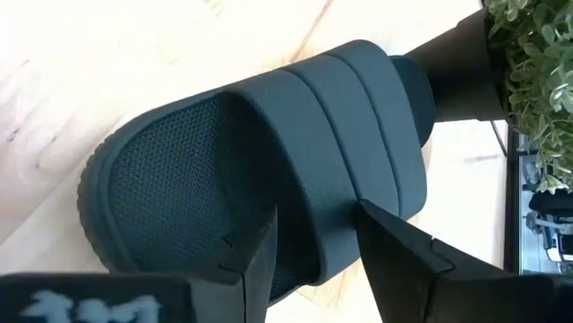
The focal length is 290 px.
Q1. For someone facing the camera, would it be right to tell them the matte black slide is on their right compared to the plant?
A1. yes

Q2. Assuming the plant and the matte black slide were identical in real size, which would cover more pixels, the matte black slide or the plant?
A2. the matte black slide

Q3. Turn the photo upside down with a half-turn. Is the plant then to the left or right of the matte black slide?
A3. left

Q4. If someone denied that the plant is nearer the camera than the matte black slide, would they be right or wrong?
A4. right

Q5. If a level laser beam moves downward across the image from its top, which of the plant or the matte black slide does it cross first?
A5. the plant

